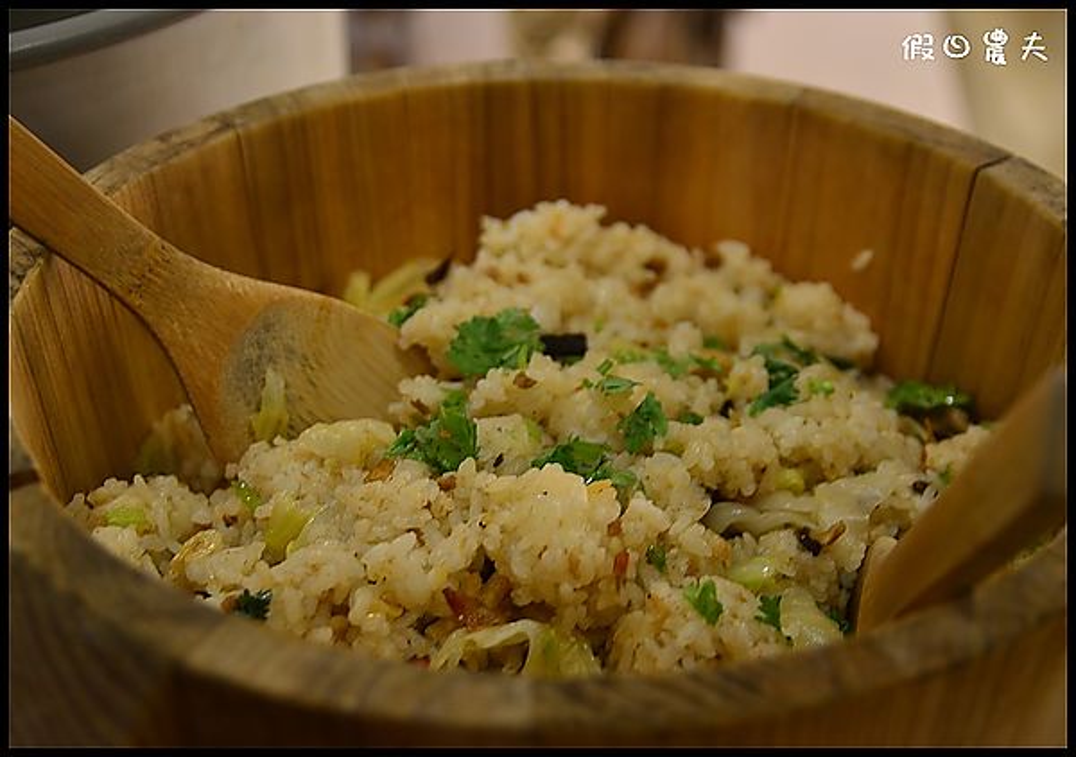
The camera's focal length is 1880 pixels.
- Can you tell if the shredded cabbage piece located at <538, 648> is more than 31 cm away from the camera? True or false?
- true
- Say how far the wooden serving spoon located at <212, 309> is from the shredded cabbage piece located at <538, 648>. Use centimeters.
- Approximately 15 cm.
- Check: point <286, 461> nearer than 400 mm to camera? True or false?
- false
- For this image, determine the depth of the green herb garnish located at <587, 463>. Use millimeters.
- I'd estimate 526 mm.
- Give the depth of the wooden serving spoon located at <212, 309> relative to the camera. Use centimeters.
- Roughly 55 cm.
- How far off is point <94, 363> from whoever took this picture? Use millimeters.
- I'd say 550 mm.
